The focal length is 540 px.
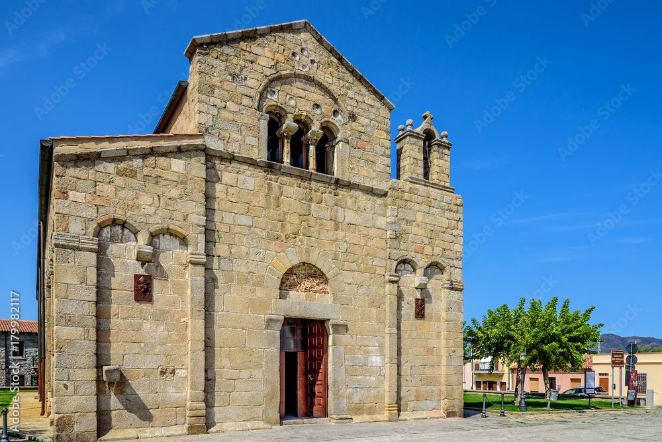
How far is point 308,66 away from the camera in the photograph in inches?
567

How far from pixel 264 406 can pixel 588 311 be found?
15983 millimetres

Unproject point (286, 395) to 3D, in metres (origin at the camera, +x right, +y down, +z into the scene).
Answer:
(-1.27, 5.03, 15.64)

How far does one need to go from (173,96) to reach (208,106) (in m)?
2.18

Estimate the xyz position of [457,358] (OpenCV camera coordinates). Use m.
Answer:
(3.68, 4.00, 15.80)

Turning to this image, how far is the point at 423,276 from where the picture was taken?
1558 centimetres

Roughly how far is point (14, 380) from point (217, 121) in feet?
22.7

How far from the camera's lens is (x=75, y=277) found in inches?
403

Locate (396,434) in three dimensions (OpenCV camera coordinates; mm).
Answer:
(1436, 4701, 11938)

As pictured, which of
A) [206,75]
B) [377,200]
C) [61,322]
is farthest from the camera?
[377,200]

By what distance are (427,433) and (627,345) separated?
15538 millimetres

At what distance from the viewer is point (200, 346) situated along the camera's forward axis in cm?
1142

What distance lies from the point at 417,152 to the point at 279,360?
7446 millimetres

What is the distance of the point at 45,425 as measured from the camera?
11.9 m

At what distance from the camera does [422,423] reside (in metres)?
14.1

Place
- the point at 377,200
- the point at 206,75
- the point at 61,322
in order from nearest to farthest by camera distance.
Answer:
1. the point at 61,322
2. the point at 206,75
3. the point at 377,200

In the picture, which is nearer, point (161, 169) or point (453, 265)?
point (161, 169)

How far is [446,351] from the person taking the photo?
15.5m

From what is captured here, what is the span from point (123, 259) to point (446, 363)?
30.7 ft

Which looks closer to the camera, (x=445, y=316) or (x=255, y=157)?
(x=255, y=157)

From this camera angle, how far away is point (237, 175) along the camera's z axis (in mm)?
12734

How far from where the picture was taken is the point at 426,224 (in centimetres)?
1587
